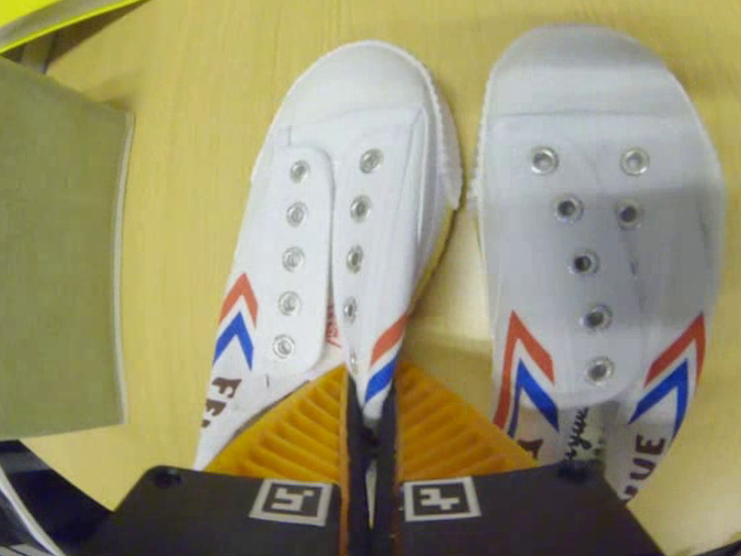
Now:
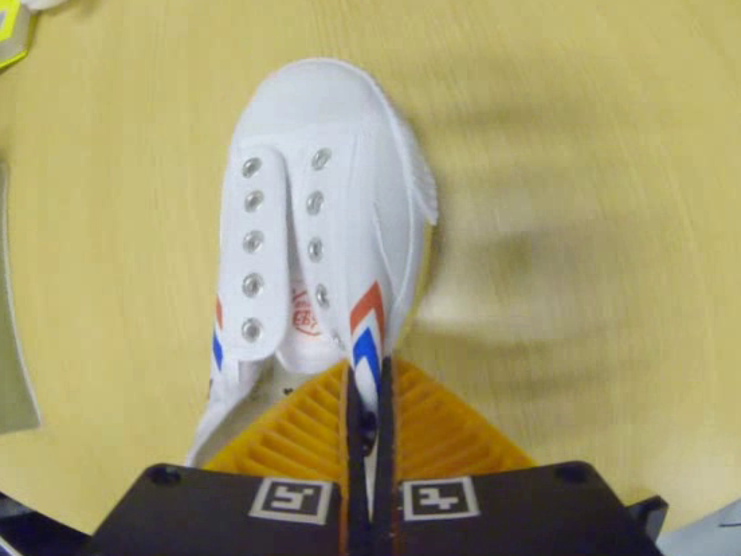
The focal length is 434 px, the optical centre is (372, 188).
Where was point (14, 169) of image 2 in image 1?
[140, 120]
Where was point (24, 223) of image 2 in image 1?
[145, 185]
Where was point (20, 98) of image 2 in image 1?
[156, 38]
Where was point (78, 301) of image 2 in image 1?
[208, 291]
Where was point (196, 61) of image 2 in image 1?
[400, 9]
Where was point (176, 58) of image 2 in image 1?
[370, 3]
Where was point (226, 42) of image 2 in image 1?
out of view
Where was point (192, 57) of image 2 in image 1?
[394, 4]
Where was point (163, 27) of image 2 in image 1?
out of view
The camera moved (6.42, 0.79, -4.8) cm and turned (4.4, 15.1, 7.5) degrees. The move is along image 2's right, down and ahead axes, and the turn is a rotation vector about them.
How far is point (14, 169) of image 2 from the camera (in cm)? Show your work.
Match in image 1: (140, 120)
Lens distortion: too large to triangulate
Estimated depth ≈ 27.2 cm
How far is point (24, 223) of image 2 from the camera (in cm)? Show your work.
Match in image 1: (145, 185)
Lens distortion: too large to triangulate
Estimated depth ≈ 25.5 cm
